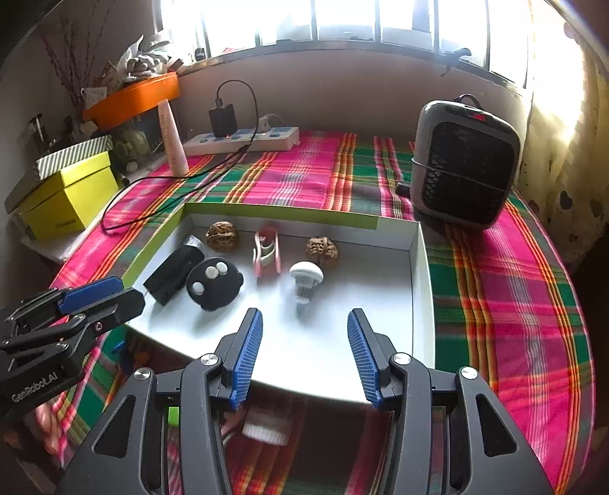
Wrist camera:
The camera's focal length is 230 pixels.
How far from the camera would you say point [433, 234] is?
About 8.7 in
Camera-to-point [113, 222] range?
About 11.3 in
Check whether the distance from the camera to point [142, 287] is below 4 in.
Nope
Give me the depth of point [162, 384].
About 2.5 in
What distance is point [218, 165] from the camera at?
About 14.5 in
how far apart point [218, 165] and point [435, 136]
About 13.3 in
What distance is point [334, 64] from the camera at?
About 15.1 in
